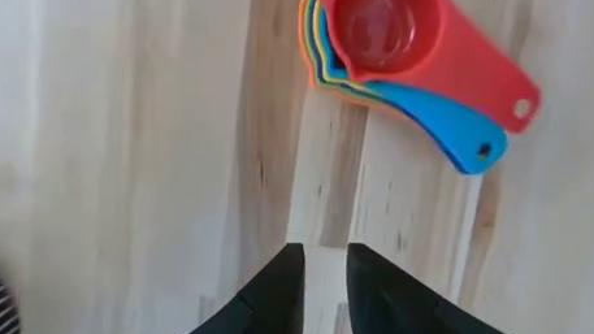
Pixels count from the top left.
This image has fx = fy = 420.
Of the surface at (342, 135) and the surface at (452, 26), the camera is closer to the surface at (452, 26).
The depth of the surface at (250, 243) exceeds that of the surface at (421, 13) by 7 centimetres.
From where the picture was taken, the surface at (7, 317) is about 28 centimetres away.
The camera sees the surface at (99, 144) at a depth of 29 centimetres.
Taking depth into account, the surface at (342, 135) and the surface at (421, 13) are 9 centimetres apart.
